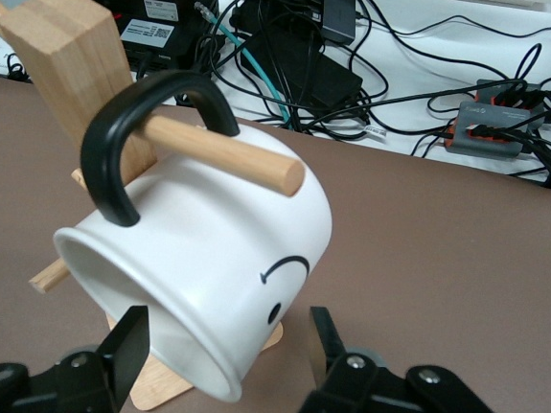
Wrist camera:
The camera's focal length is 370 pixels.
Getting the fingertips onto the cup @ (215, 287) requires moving 0.00 meters left, 0.03 meters up and 0.04 meters back.
